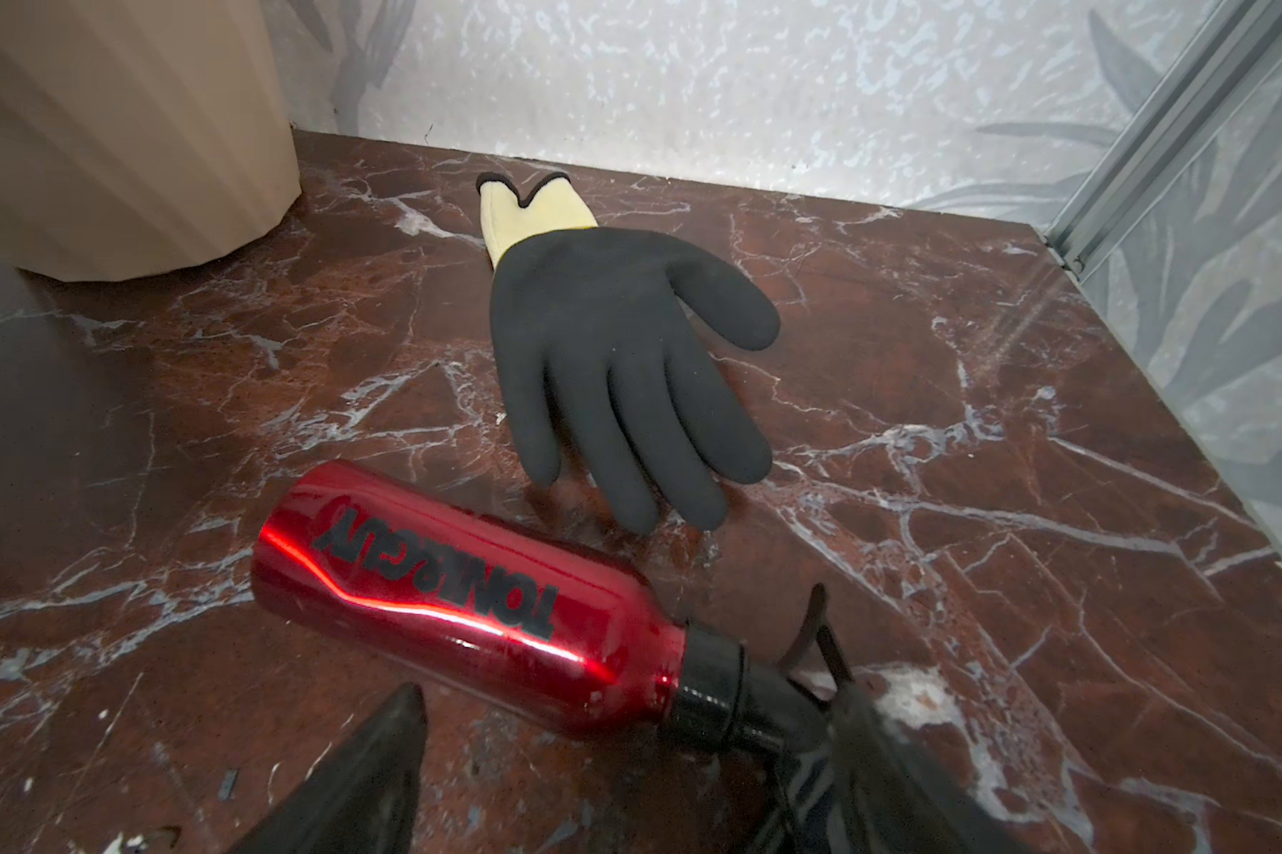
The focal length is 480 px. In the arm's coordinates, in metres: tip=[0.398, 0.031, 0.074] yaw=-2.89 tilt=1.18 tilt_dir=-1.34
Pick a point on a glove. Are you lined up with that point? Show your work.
Glove: at (593, 339)
Spot straight below the gripper: (610, 764)
Gap right in the picture ≈ -0.013 m
Gap up in the picture ≈ 0.141 m
Picture right, in the arm's axes = (cos(yaw), sin(yaw)) = (cos(-2.89), sin(-2.89)) = (-0.969, -0.249)
Picture up, in the arm's axes = (-sin(yaw), cos(yaw)) = (0.249, -0.969)
Move = gap right × picture right + gap up × picture up = -0.013 × (-0.969, -0.249) + 0.141 × (0.249, -0.969) = (0.048, -0.133) m
Goal = tip + move = (0.398, 0.031) + (0.048, -0.133) = (0.446, -0.102) m
Distance to move = √(0.048² + (-0.133)²) = 0.141 m
Lined up (within 0.02 m)? 0.141 ≥ 0.02, so no
